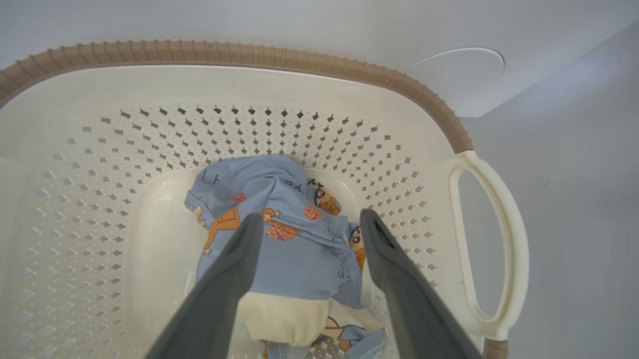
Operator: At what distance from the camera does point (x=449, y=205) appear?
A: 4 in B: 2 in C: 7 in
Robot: C: 7 in
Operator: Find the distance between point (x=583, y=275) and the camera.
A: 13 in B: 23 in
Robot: A: 13 in
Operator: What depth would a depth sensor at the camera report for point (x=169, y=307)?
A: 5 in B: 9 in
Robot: B: 9 in
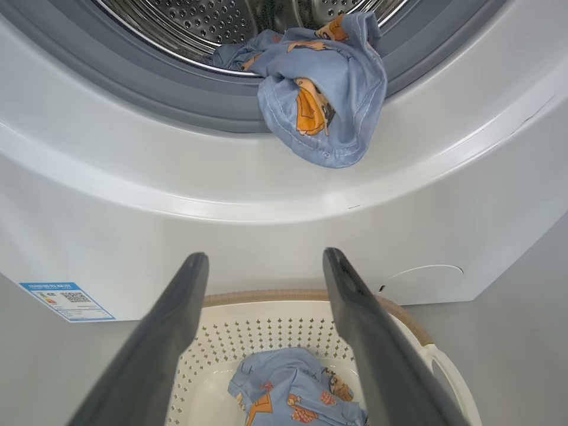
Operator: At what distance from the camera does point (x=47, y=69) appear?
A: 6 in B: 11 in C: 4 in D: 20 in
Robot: A: 6 in
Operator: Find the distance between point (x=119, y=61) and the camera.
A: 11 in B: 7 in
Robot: B: 7 in
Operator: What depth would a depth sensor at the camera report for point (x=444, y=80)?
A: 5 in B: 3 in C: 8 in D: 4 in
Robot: C: 8 in
